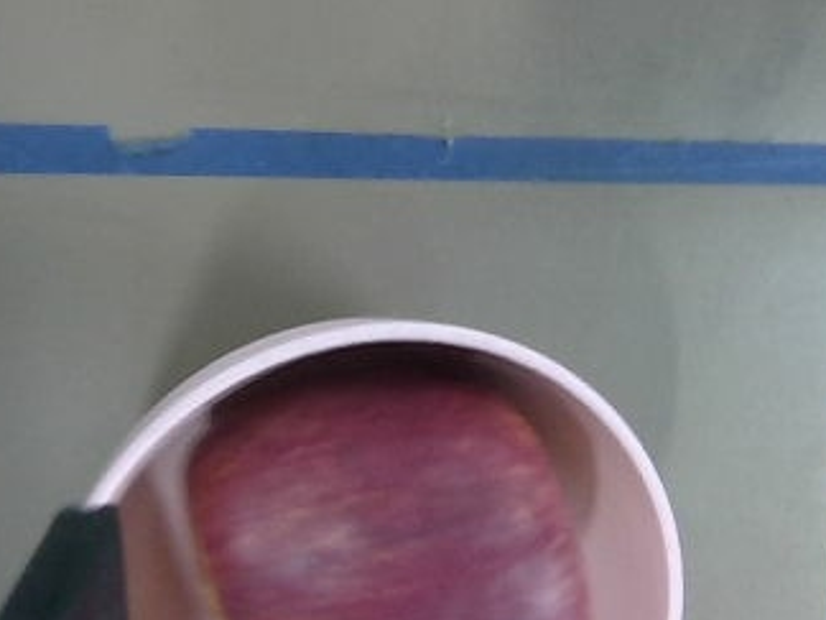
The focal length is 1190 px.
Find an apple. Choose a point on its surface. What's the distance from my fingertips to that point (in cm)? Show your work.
Where the fingertips would meet: pixel (478, 548), depth ≈ 15.9 cm
Apple: pixel (381, 519), depth ≈ 20.5 cm
Ahead = object depth − fingertip depth = 20.5 − 15.9 = 4.6 cm
Right of the fingertips ≈ -1.3 cm
Down from the fingertips ≈ 0.6 cm
Straight-line distance = √(ahead² + right² + down²) = √(4.6² + (-1.3)² + 0.6²) = 4.8 cm
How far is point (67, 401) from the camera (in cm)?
24.8
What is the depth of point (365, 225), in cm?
25.8
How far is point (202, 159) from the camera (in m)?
0.246
